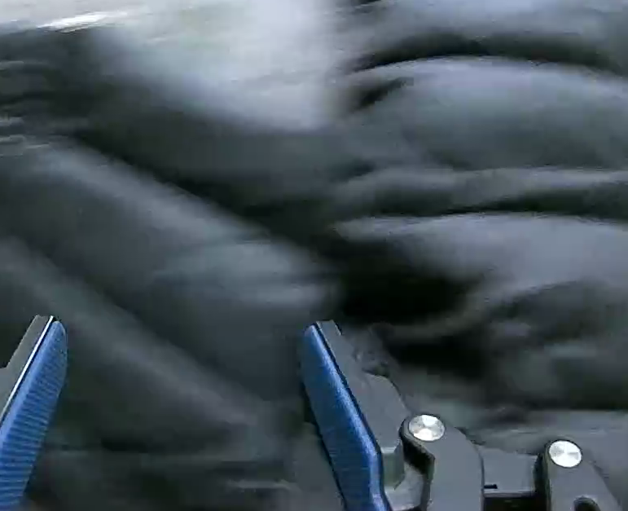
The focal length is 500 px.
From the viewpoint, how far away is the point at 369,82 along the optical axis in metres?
0.160

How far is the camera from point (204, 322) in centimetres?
15.8

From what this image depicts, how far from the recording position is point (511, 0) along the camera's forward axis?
0.156 metres

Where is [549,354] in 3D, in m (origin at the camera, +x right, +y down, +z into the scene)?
(0.073, 0.031, 0.139)

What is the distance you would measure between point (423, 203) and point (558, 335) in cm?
6.0

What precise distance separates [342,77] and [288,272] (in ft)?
0.220

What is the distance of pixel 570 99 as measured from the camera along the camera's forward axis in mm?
149

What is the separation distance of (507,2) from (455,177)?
0.070 meters

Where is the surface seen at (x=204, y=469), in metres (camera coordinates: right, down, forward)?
(-0.032, 0.071, 0.151)

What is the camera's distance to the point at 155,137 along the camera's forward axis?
16.7 cm

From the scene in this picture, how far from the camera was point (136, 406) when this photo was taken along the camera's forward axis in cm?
15.7

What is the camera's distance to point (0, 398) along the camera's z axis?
0.074 metres

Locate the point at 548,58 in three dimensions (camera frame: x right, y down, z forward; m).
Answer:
(0.086, -0.063, 0.152)

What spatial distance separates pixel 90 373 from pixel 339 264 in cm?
9.2

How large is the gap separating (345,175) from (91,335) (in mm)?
102

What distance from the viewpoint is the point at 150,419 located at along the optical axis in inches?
6.14

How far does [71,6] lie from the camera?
0.606ft

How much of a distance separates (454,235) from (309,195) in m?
0.047
